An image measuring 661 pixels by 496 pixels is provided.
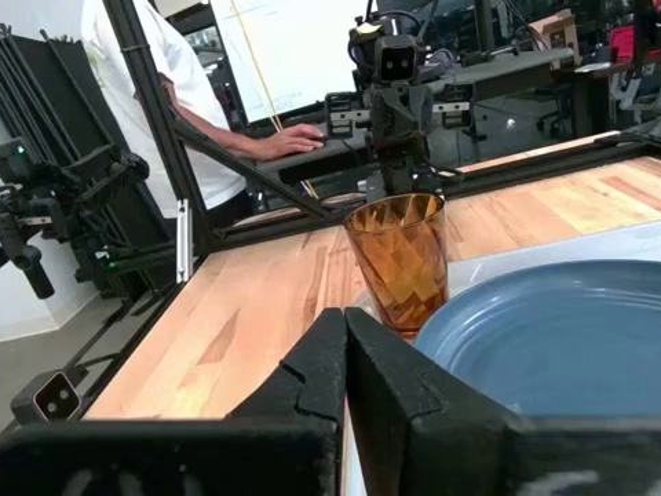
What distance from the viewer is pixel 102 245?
0.84m

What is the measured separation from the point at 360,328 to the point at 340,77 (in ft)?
10.46

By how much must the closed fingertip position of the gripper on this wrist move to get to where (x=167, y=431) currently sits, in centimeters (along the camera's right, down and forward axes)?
(-1.7, -0.4, -7.5)

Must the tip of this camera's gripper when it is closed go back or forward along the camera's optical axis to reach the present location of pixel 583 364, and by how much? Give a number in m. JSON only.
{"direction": "forward", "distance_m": 0.214}

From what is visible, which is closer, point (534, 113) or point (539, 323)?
point (539, 323)

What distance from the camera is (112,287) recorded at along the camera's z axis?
2.99 meters

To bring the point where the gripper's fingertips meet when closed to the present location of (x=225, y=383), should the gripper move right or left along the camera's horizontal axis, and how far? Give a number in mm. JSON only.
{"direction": "left", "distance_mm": 104}

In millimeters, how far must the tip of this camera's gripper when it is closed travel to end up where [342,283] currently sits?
451

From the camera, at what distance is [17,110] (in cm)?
242.6

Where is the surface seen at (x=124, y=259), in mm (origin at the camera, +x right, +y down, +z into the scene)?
(-400, 23, 845)

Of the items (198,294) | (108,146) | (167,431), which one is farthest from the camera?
(108,146)

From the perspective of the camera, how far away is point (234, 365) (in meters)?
0.44

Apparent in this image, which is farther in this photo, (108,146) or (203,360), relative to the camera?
(108,146)

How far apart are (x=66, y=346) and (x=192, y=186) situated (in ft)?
7.23

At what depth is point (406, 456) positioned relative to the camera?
62mm

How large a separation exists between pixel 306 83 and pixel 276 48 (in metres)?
0.30

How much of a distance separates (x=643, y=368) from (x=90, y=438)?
360 mm

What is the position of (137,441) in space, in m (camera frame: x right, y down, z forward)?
(-0.015, 0.015, 0.034)

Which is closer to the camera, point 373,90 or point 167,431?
point 167,431

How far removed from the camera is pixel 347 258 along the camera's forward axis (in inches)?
24.67

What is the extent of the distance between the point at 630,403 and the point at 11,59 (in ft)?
9.97

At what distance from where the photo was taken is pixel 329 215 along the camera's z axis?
2.525ft

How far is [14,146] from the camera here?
71.0cm

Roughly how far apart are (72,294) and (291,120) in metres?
1.90

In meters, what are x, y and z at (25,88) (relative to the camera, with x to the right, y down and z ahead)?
(-1.713, -0.893, 2.394)

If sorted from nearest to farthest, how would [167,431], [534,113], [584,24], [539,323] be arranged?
[167,431]
[539,323]
[584,24]
[534,113]

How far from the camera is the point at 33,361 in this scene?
7.790 ft
